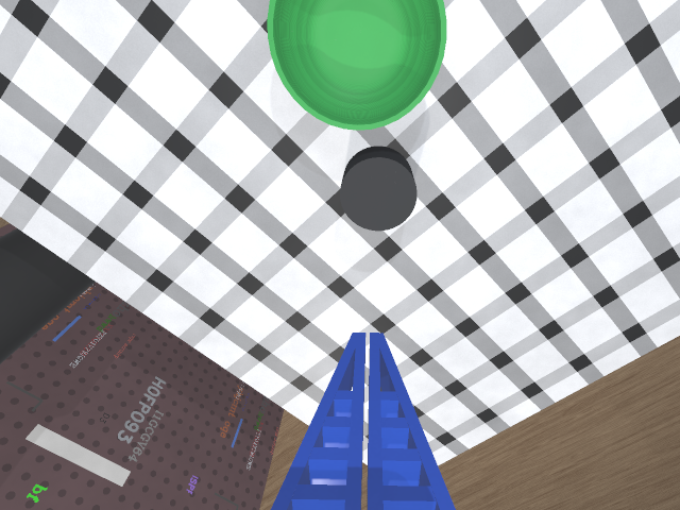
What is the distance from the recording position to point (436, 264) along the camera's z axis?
300 millimetres

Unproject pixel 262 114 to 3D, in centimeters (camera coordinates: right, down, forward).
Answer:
(-4.8, -9.0, 25.9)

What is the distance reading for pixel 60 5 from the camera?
24.0 cm

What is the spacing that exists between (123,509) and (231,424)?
20.0cm

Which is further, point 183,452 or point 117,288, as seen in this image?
point 183,452

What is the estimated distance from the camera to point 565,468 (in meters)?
1.547

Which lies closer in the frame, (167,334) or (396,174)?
(396,174)

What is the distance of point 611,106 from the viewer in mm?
237

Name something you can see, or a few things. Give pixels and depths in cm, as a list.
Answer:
- cap (378,188): 24.5 cm
- bowl (357,56): 23.4 cm

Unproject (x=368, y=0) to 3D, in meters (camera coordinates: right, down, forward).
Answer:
(0.016, -0.142, 0.220)

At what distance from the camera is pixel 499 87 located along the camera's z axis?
238mm

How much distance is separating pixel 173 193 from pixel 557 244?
0.281 metres

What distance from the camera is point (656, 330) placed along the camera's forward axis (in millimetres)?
314

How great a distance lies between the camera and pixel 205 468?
2.012ft

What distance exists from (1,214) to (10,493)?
13.00 inches

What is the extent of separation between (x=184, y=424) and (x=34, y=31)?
0.552m

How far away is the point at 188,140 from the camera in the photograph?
27.1 centimetres
